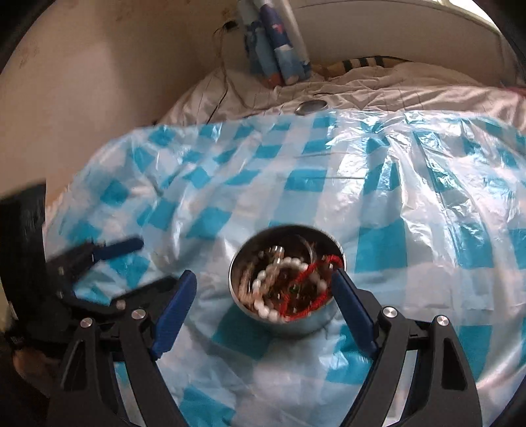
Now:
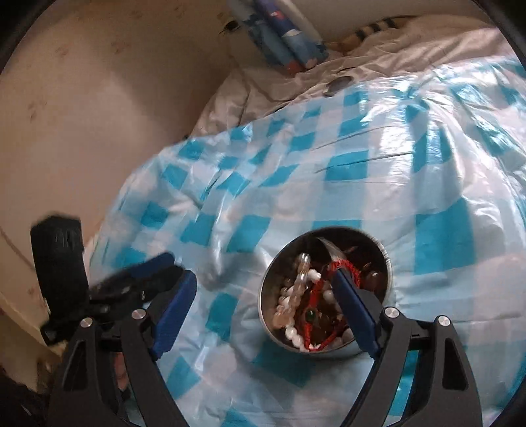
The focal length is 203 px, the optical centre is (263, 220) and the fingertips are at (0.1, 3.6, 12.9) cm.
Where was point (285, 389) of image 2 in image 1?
[245, 363]
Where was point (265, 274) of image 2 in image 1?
[233, 258]
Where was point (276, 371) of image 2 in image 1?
[235, 347]
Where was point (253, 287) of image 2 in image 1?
[210, 271]
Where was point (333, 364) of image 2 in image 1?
[288, 340]
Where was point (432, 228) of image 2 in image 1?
[373, 239]
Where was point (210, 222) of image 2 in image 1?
[171, 208]
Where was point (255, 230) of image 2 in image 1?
[217, 220]
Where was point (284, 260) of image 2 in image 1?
[250, 248]
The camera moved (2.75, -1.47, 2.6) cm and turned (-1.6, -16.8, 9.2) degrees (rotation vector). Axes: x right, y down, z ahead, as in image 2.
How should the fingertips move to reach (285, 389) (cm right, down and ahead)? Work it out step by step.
Match in image 1: (245, 363)
Lens distortion: too large to triangulate
Estimated depth: about 11.7 cm
Right of the camera: about 1.7 cm
Down from the camera: about 13.2 cm
From the fingertips = (right, down, depth) - fingertips = (1.7, 13.2, 11.7) - (0.1, 3.6, 12.9) = (1.6, 9.6, -1.2) cm
Between the fingers? no
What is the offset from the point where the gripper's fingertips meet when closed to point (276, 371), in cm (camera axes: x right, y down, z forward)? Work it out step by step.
Match in image 1: (235, 347)
Lens distortion: too large to triangulate
Estimated depth: about 13.4 cm
Right of the camera: about 1.1 cm
Down from the camera: about 12.6 cm
From the fingertips = (right, down, depth) - fingertips = (1.1, 12.6, 13.4) - (0.1, 3.6, 12.9) = (1.0, 9.0, 0.5) cm
Between the fingers? no
